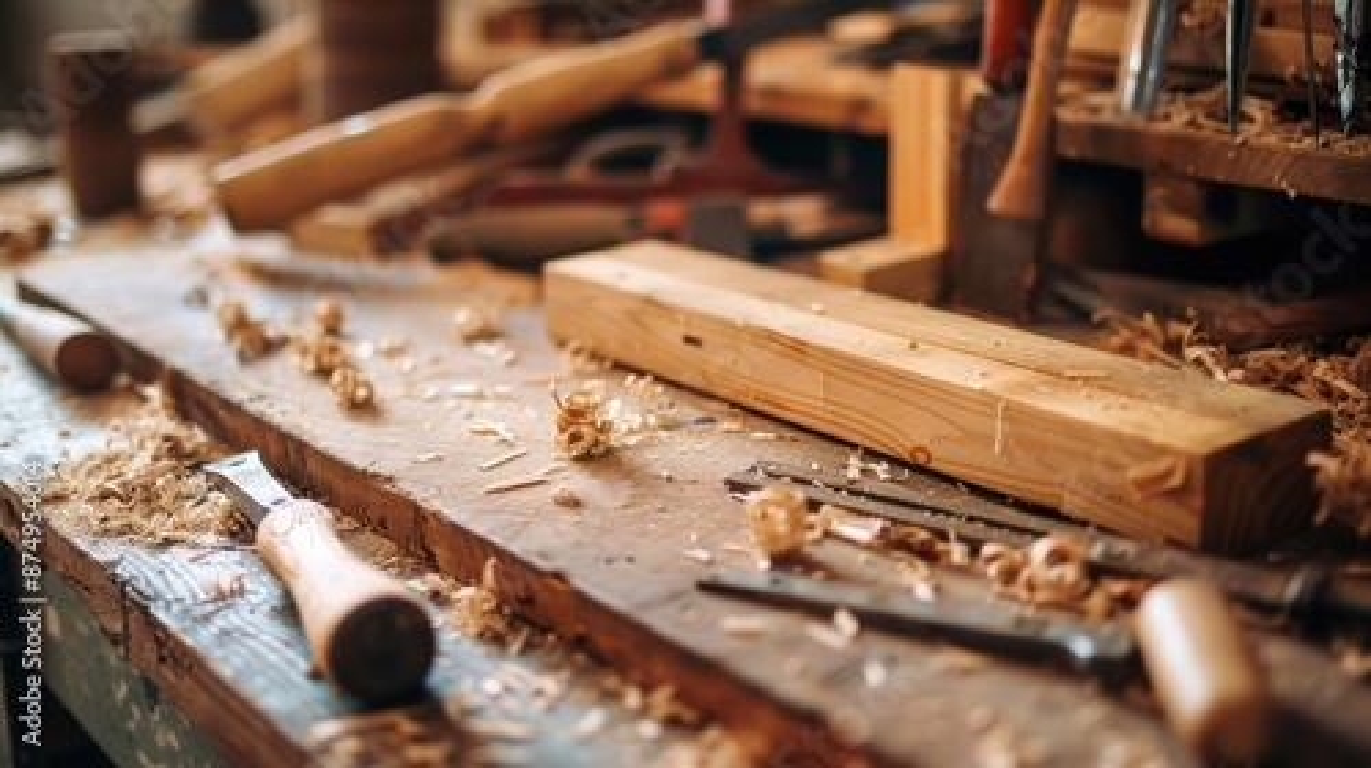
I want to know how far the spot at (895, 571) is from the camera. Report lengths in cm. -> Relative to the camera, the spot at (895, 571) sits at a depth of 94.6 cm.
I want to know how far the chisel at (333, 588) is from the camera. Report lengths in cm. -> Relative to the camera, the chisel at (333, 588) sits at a depth of 91.3 cm.
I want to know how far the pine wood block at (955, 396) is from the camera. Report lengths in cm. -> Relative to the camera, the pine wood block at (955, 396) sits at a depth of 102.0 cm.
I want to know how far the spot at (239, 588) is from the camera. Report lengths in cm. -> Relative to the camera, the spot at (239, 588) sits at a depth of 100.4 cm.
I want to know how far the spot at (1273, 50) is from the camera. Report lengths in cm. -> Relative to the camera, the spot at (1273, 50) sits at a depth of 116.3 cm.
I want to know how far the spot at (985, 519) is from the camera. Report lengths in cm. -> Relative to the camera, the spot at (985, 519) sits at a depth of 98.4 cm.
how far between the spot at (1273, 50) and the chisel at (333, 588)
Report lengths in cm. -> Measured in 3D, the distance from the spot at (1273, 50) to the chisel at (333, 588) is 55.8 cm.
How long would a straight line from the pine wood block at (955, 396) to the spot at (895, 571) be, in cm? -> The actual distance between the pine wood block at (955, 396) and the spot at (895, 571) is close to 10.8 cm.
